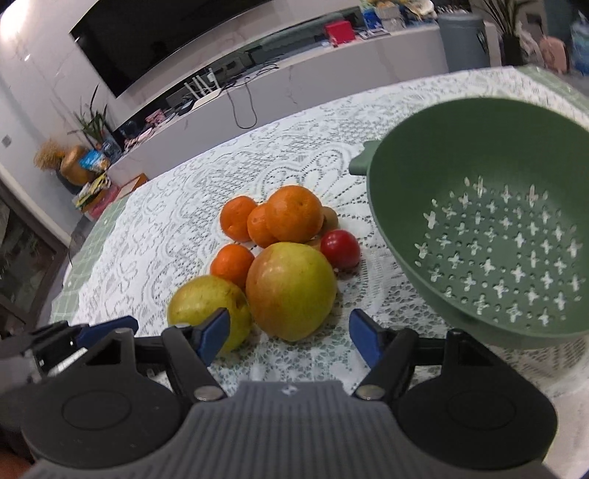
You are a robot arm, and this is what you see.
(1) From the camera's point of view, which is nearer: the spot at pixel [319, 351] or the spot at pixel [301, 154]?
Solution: The spot at pixel [319, 351]
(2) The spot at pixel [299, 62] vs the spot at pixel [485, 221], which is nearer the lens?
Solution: The spot at pixel [485, 221]
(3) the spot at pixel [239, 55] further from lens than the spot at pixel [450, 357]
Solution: Yes
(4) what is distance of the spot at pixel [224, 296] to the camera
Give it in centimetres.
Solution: 19.0 centimetres
